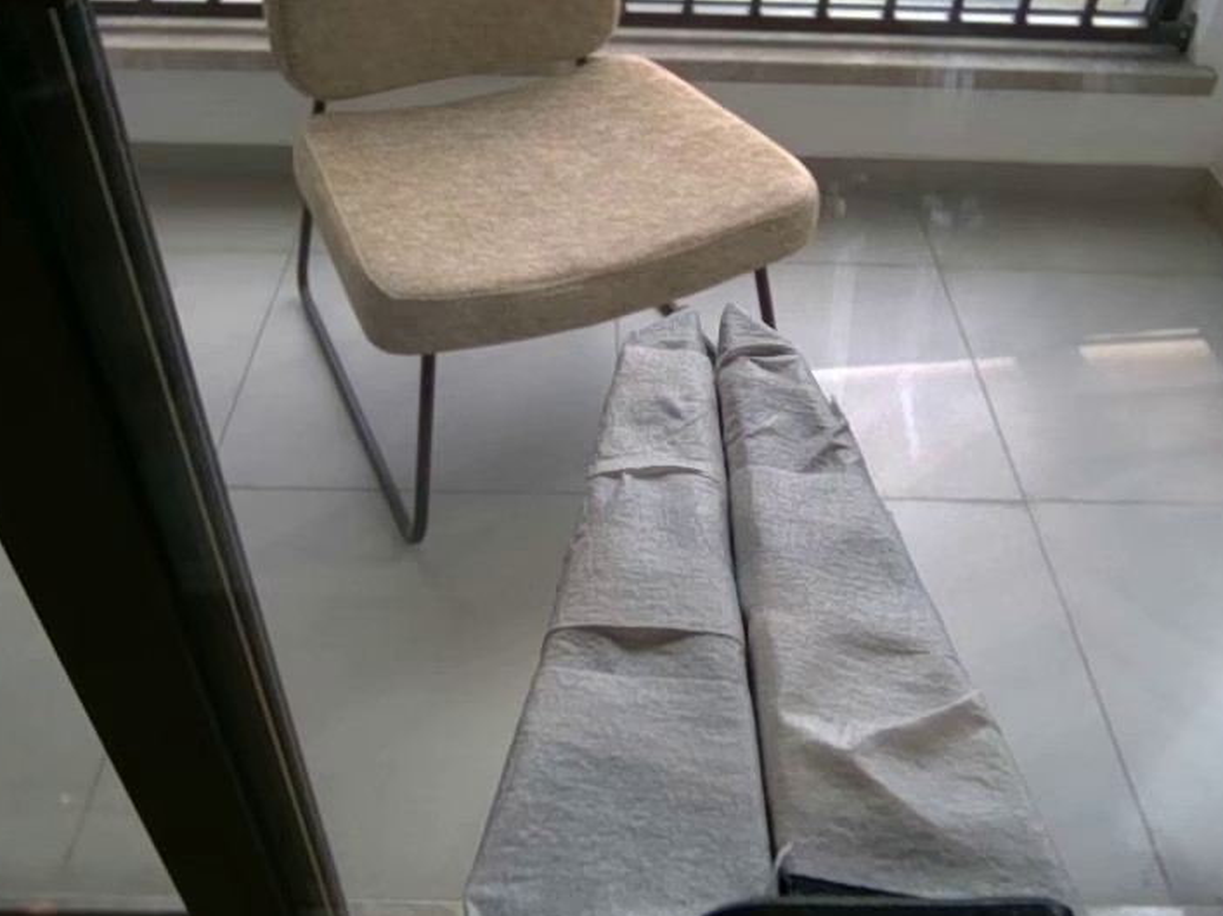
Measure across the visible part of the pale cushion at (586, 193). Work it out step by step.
True size ≈ 59.0 cm
Edge pixels: (327, 245), (786, 153)
Size in pixels = √((786 - 327)² + (245 - 153)²) = 468 px
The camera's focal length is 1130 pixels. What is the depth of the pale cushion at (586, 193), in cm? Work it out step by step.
Depth = focal length · true size / size in pixels = 1130 · 59.0 / 468 = 142.5 cm
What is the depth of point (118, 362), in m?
0.52
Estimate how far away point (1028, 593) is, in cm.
145.7
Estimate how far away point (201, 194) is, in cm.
207.5
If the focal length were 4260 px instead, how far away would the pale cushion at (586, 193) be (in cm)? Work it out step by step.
Depth = focal length · true size / size in pixels = 4260 · 59.0 / 468 = 537.1 cm
